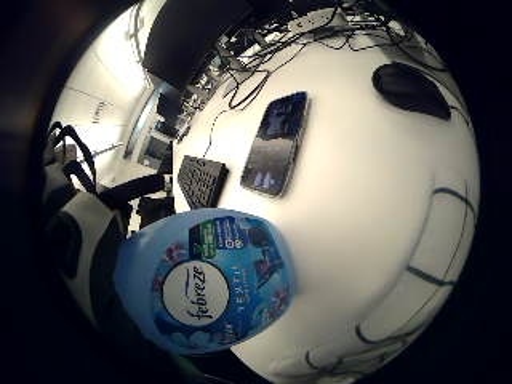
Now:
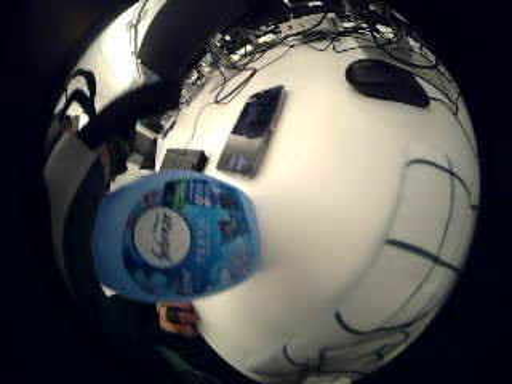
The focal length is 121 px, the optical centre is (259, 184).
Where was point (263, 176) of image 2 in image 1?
[292, 198]
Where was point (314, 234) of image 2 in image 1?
[344, 259]
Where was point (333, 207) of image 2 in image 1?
[364, 233]
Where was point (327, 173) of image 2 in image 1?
[360, 198]
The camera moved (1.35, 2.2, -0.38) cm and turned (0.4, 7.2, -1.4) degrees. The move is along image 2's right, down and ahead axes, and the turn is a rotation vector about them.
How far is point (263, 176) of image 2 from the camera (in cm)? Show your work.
Same point in image 1: (292, 198)
Lens distortion: small
With the camera's turn undone = (292, 198) rotated by (-0.4, -7.2, 1.4) degrees = (276, 199)
Disparity in y = 199 - 176 = 23 px
Pixels from centre = 199 - 184 = 15 px
Depth = (focal length * move down - pixels from centre * move ahead) / disparity = (121 * 2.2 - 15 * (-0.38)) / 23 = (266.2 - (-5.7)) / 23 = 271.9 / 23 = 11.8 cm
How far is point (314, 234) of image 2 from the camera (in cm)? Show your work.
Same point in image 1: (344, 259)
Lens distortion: too large to triangulate
Depth by eye ~ 8.1 cm
